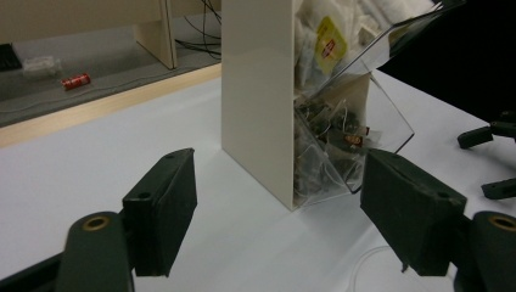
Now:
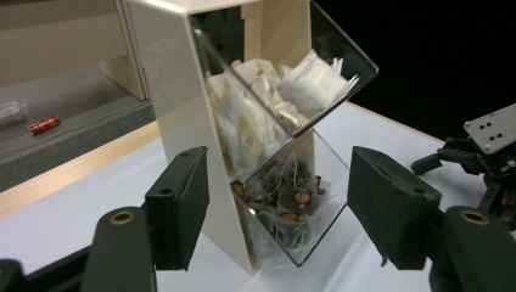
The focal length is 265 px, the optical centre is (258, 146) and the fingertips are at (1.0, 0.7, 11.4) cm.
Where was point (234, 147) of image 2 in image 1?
[307, 59]
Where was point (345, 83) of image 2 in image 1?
[431, 5]
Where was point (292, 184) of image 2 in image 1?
[341, 129]
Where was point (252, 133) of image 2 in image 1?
[336, 35]
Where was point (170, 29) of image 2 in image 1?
out of view
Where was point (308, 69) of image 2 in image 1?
out of view
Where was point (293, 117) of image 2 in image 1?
[373, 31]
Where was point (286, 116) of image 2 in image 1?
[366, 29]
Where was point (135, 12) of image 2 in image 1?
out of view
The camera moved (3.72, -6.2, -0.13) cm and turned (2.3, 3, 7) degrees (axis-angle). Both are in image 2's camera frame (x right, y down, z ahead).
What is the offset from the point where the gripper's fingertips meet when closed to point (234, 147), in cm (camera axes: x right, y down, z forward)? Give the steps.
Match in image 1: (307, 59)
Lens distortion: small
Without the rotation = (307, 59) rotated by (-2.3, -3, -7) degrees = (282, 67)
Shift in y = 67 - 147 = -80 px
Pixels from centre = 67 - 146 = -79 px
Depth = (focal length × move down - pixels from centre × move ahead) / shift = (265 × (-6.2) - (-79) × (-0.13)) / (-80) = (-1643 - 10.27) / (-80) = -1653.27 / (-80) = 20.7 cm
Right of the camera = (x - centre x) × depth / focal length = (234 - 258) × 20.7 / 265 = -1.9 cm
Down from the camera = (y - centre y) × depth / focal length = (147 - 146) × 20.7 / 265 = 0.1 cm
From the fingertips = (right, down, depth) - fingertips = (-1.9, 0.1, 20.7) - (1.0, 0.7, 11.4) = (-2.9, -0.6, 9.3) cm
Would the fingertips close on that exact spot? no
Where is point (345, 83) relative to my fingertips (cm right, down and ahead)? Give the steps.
Match in image 1: (431, 5)
Lens distortion: small
Without the rotation = (431, 5) rotated by (-2.3, -3, -7) degrees = (392, 4)
Shift in y = 4 - 83 = -79 px
Pixels from centre = 4 - 146 = -142 px
Depth = (focal length × move down - pixels from centre × move ahead) / shift = (265 × (-6.2) - (-142) × (-0.13)) / (-79) = (-1643 - 18.46) / (-79) = -1661.46 / (-79) = 21.0 cm
Right of the camera = (x - centre x) × depth / focal length = (345 - 258) × 21.0 / 265 = 6.9 cm
Down from the camera = (y - centre y) × depth / focal length = (83 - 146) × 21.0 / 265 = -5.0 cm
From the fingertips = (right, down, depth) - fingertips = (6.9, -5.0, 21.0) - (1.0, 0.7, 11.4) = (5.9, -5.7, 9.6) cm
Would the fingertips close on that exact spot? no
